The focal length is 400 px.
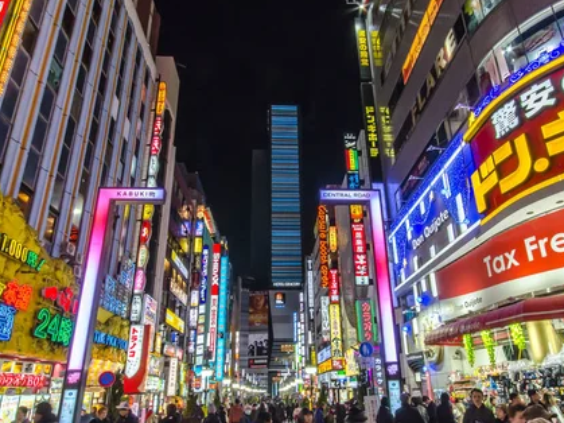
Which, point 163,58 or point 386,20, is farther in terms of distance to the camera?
point 163,58

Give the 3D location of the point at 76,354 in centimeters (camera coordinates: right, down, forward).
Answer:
(-601, 420, 1151)

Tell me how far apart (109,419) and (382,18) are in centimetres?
3074

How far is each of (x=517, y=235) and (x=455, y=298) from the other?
4748mm

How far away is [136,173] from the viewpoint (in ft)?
99.8

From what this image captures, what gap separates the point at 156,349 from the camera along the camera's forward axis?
3234cm

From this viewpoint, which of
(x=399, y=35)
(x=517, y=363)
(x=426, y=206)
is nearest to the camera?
(x=517, y=363)

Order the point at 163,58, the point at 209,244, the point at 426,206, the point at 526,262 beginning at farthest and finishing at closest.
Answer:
the point at 209,244 → the point at 163,58 → the point at 426,206 → the point at 526,262

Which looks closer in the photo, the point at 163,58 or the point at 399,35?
the point at 399,35

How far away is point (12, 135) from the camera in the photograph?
15.8 metres

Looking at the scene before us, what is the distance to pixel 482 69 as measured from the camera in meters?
15.4

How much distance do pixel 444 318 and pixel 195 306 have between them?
3492cm

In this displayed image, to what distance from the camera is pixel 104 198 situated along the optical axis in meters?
14.0

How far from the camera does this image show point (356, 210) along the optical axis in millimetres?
30446

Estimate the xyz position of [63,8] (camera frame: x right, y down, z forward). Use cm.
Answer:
(-1058, -979, 1995)

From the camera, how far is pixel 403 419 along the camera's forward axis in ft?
30.0

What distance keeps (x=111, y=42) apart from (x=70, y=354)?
2223 cm

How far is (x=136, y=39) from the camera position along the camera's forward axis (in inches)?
1244

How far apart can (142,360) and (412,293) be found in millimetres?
17528

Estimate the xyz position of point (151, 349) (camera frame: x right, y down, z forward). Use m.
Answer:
(-10.01, 10.62, 30.35)

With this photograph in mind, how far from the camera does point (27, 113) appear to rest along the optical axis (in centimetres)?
1670

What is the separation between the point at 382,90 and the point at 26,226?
24.4m

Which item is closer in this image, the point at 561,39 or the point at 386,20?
the point at 561,39
